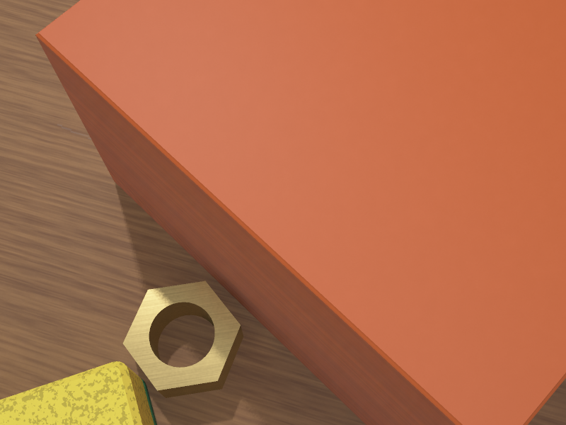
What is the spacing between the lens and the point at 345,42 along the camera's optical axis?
18.2 centimetres

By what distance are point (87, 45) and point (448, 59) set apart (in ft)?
0.292

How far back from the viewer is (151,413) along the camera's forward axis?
0.230 m

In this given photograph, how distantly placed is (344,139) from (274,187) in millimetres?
20

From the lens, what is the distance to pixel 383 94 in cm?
17.6

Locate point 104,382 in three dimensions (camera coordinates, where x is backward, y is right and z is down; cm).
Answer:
(-20.9, -5.1, 4.8)

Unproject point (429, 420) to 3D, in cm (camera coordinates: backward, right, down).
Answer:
(-16.3, 3.3, 4.6)

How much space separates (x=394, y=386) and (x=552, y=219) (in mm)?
51

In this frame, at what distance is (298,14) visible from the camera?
7.28 inches

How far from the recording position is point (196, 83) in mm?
178

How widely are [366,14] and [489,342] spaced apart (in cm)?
8.6

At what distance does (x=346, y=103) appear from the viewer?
0.175 metres

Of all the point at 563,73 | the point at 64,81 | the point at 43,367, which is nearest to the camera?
the point at 563,73

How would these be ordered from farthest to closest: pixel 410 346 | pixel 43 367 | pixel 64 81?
pixel 43 367
pixel 64 81
pixel 410 346

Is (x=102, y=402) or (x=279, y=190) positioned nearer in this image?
(x=279, y=190)

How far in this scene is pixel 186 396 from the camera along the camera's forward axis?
0.240 meters

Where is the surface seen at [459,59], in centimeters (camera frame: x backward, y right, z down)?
(-18.0, 4.3, -3.7)

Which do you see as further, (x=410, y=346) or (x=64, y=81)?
(x=64, y=81)

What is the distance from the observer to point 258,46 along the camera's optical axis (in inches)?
7.14

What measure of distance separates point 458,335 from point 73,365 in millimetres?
141

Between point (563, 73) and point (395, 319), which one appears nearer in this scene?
point (395, 319)

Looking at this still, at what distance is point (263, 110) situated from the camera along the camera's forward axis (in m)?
0.175

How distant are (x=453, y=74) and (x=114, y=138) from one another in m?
0.093
